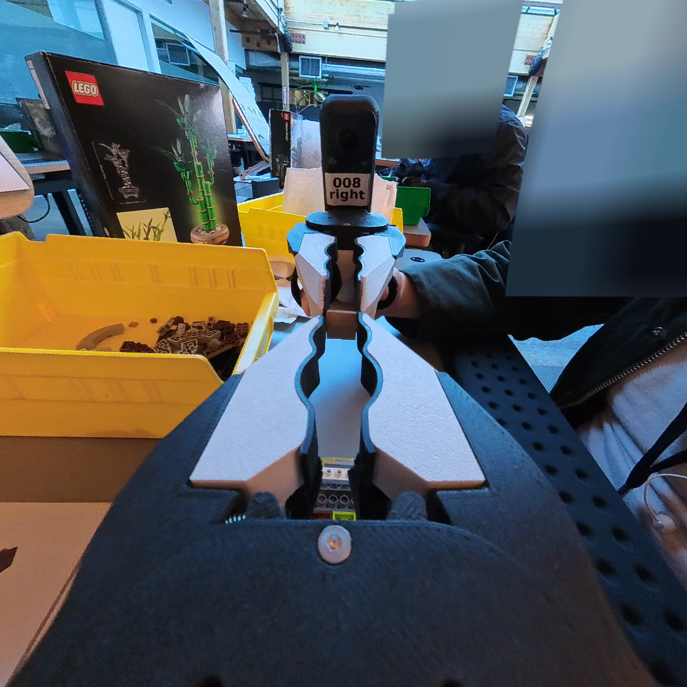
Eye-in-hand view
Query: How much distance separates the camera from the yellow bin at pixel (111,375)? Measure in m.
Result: Depth: 0.188 metres.
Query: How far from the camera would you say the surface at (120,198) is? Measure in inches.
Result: It's roughly 14.1 inches from the lens.
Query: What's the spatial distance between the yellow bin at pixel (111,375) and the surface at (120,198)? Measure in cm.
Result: Roughly 29.2 centimetres in a straight line.
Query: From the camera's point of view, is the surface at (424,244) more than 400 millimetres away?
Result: Yes.
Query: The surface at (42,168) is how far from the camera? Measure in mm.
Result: Maybe 1423 millimetres.
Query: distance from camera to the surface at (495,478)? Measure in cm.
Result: Approximately 6.4 centimetres.
